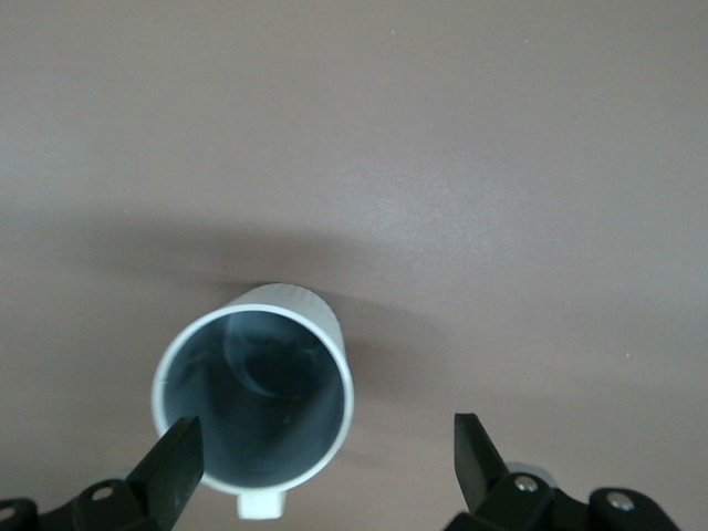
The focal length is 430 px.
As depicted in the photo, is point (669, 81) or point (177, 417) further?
point (669, 81)

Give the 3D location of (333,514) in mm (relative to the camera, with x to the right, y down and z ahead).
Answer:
(-15, 163, 280)

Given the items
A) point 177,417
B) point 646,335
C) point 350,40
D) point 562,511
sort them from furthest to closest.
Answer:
point 646,335 → point 350,40 → point 177,417 → point 562,511

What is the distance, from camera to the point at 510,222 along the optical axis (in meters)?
0.263

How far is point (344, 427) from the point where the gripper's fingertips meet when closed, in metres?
0.016

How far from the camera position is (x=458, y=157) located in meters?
0.258

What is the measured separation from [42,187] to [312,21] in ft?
0.613

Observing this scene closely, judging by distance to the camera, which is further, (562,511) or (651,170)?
(651,170)

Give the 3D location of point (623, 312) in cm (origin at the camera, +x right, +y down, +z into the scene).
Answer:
(17.1, 2.9, 27.2)

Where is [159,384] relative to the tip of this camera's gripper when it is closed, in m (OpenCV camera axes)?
(-0.069, -0.012, 0.009)

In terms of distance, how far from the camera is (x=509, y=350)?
0.893ft

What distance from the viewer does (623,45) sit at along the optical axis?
0.254 meters

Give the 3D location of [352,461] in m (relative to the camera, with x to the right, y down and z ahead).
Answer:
(-0.003, 0.126, 0.276)

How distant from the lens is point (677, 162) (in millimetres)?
263

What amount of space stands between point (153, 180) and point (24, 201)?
0.077 meters

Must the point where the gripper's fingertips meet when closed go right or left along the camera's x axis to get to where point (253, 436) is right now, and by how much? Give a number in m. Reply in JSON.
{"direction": "left", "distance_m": 0.041}

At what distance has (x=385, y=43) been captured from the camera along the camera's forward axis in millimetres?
249

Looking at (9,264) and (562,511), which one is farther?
(9,264)

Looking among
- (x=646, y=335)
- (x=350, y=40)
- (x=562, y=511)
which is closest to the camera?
(x=562, y=511)

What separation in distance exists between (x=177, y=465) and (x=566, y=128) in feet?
0.872

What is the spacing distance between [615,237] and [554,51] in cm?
11.9

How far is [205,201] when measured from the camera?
256 millimetres

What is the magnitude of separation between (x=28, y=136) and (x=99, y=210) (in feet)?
0.189

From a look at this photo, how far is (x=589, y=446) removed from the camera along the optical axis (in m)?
0.281

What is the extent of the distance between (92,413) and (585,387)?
0.316 m

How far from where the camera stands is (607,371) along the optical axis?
276 millimetres

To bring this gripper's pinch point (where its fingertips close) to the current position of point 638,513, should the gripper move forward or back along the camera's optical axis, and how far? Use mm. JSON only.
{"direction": "back", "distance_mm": 73}
